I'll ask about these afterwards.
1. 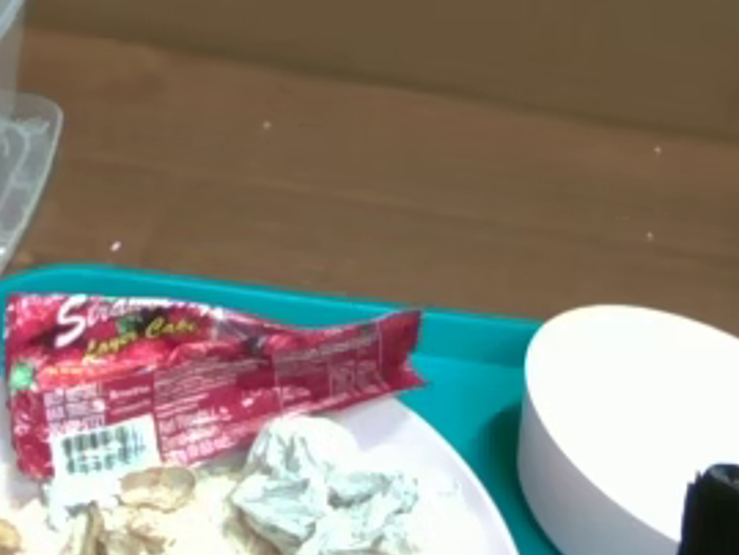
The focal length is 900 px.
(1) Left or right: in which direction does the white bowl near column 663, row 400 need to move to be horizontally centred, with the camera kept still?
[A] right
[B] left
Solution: B
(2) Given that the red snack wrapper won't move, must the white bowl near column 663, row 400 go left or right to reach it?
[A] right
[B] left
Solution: B
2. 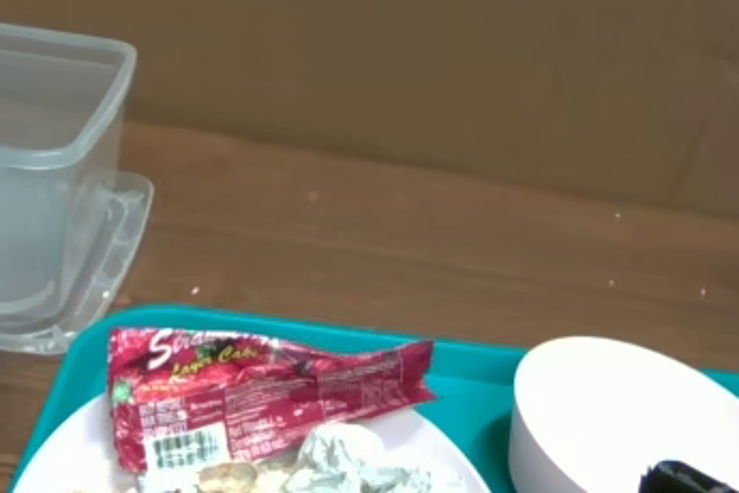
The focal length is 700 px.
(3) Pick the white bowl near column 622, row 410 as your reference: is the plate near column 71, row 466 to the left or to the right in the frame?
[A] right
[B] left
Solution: B
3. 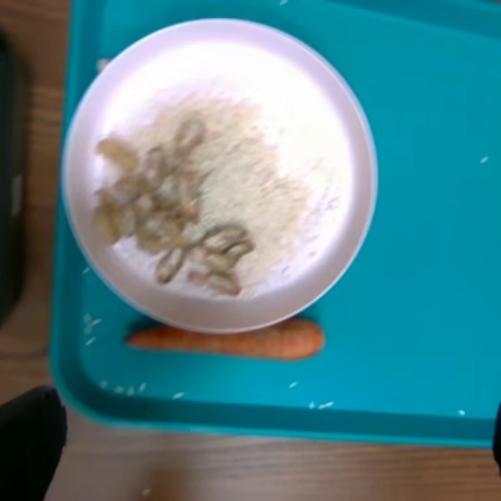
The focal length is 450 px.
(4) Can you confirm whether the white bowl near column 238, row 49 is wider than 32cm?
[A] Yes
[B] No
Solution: B
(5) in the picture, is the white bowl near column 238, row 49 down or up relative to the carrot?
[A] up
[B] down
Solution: A
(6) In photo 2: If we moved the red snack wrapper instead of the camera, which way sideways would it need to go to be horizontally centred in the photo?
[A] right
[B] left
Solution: A
